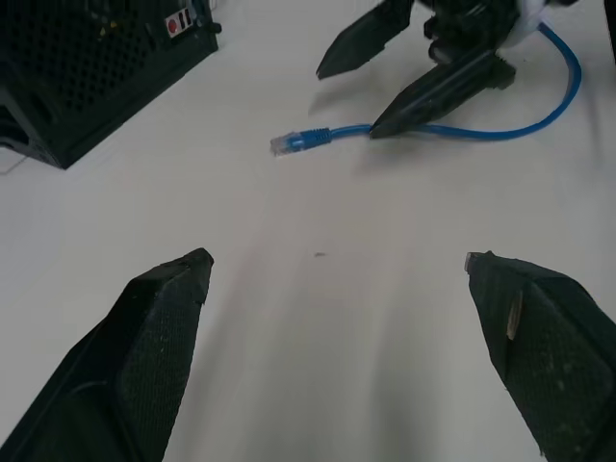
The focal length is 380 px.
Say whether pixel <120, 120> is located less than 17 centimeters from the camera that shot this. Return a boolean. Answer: False
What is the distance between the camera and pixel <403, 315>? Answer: Approximately 18.0 centimeters
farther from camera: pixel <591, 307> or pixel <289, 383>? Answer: Pixel <289, 383>
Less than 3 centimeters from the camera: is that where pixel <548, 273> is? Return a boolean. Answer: False
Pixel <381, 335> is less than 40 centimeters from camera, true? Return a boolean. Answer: True
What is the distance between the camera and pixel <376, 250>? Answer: Approximately 20.2 centimeters
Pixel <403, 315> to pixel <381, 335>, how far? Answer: Approximately 1.5 centimeters
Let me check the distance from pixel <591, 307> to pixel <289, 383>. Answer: Approximately 12.3 centimeters
